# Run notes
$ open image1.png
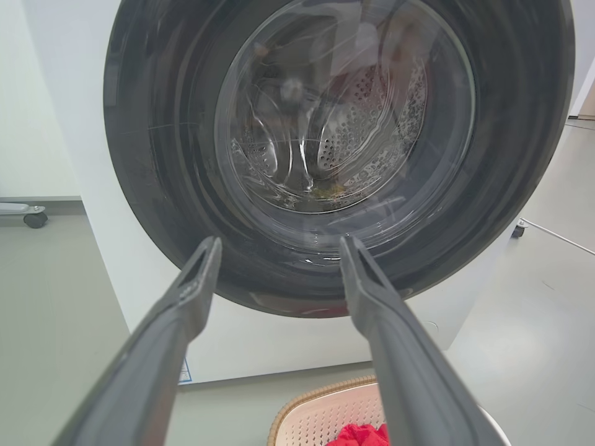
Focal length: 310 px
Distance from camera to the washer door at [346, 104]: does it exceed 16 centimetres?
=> Yes.
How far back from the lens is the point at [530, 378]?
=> Roughly 62.9 centimetres.
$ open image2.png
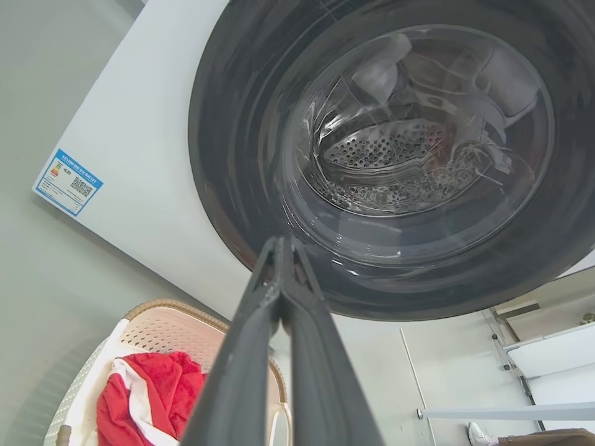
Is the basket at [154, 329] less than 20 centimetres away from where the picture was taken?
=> No.
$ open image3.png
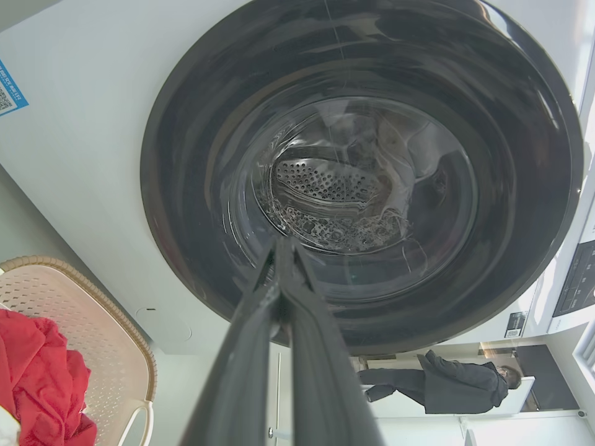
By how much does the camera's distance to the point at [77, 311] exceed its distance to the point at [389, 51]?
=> The point at [77, 311] sits 14.0 centimetres further back.
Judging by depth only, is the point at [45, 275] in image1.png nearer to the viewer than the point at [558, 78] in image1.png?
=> No.
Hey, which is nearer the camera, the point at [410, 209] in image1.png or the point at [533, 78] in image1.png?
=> The point at [533, 78] in image1.png, I think.
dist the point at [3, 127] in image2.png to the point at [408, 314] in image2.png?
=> Approximately 69.6 centimetres.
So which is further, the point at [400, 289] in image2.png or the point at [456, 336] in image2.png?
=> The point at [456, 336] in image2.png, by depth.
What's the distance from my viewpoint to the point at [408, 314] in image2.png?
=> I'd estimate 44.8 centimetres.
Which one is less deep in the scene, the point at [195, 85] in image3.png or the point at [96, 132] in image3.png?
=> Closer: the point at [195, 85] in image3.png
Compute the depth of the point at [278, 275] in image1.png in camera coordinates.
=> I'd estimate 39.1 centimetres.
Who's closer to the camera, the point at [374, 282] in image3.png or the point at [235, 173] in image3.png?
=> The point at [235, 173] in image3.png, by the look of it.
